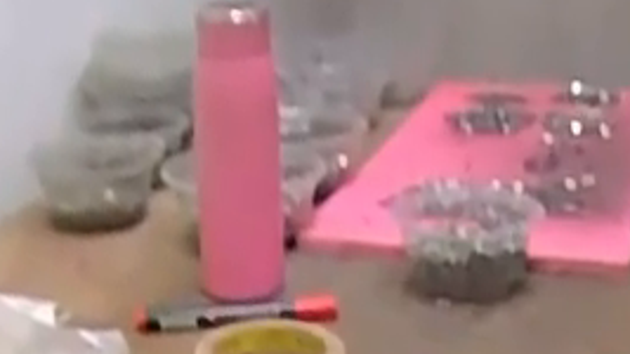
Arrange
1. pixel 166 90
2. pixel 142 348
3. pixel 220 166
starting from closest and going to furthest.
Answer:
pixel 142 348 → pixel 220 166 → pixel 166 90

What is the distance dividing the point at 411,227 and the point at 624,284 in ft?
0.582

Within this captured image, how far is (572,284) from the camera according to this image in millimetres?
1051

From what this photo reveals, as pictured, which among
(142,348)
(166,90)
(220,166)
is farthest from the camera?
(166,90)

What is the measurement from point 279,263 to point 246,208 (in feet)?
0.187

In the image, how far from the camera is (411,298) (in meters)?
1.025

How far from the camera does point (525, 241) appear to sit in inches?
41.92

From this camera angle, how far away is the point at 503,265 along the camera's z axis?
1053 millimetres

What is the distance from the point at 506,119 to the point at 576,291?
0.522 meters

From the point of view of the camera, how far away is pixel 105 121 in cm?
132.6

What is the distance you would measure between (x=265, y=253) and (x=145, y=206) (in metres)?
0.163

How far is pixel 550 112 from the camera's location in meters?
1.545

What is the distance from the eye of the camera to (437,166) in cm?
145.5

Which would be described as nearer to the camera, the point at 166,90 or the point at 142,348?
the point at 142,348

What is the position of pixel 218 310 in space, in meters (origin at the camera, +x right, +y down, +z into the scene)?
(-0.068, 0.094, 0.964)

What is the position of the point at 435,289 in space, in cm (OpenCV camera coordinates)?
(8.9, 8.4, 102.6)

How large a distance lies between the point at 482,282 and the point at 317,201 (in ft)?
0.744

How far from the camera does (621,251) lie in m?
1.103

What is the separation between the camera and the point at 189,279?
1123mm

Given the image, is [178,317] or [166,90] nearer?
[178,317]

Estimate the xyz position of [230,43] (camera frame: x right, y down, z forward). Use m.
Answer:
(-0.062, -0.097, 0.998)

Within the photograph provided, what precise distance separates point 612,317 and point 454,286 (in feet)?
0.382
